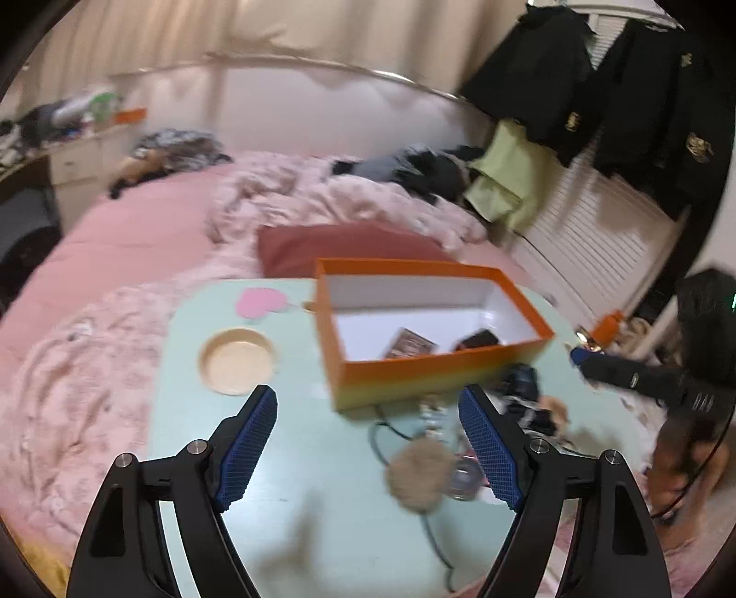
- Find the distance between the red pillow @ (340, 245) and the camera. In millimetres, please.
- around 404 mm
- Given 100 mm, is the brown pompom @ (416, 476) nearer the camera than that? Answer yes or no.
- no
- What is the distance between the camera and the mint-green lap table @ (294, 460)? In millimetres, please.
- around 190 mm
